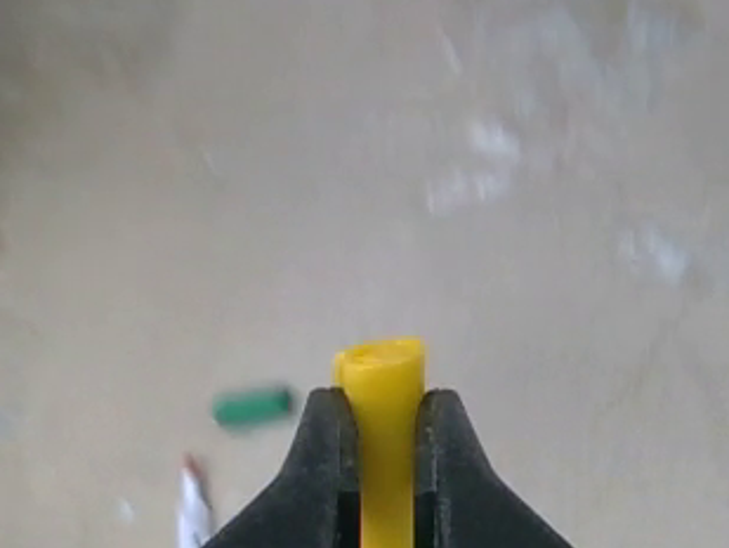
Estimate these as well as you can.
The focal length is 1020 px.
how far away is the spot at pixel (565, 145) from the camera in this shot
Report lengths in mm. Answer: About 357 millimeters
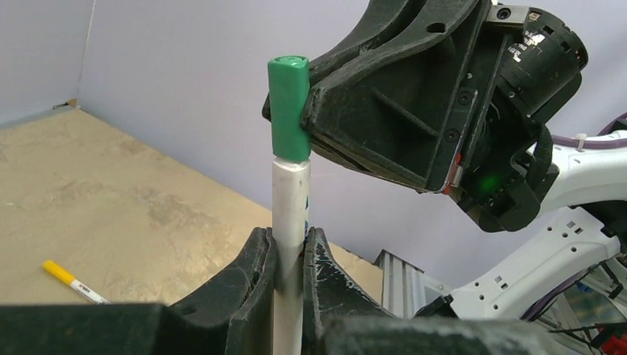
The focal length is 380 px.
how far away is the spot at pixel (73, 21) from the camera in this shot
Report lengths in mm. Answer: About 699 millimeters
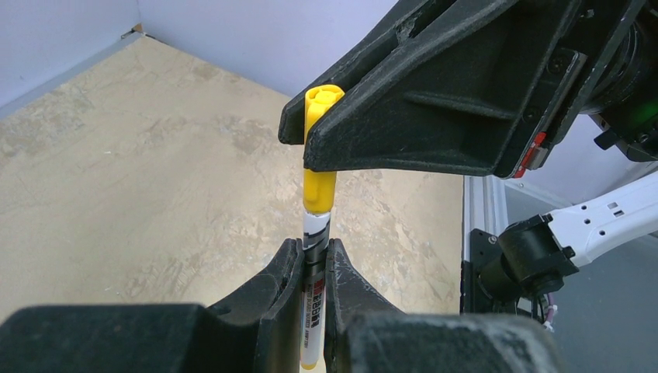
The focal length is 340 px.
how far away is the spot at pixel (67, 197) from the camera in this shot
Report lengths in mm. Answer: About 418 millimeters
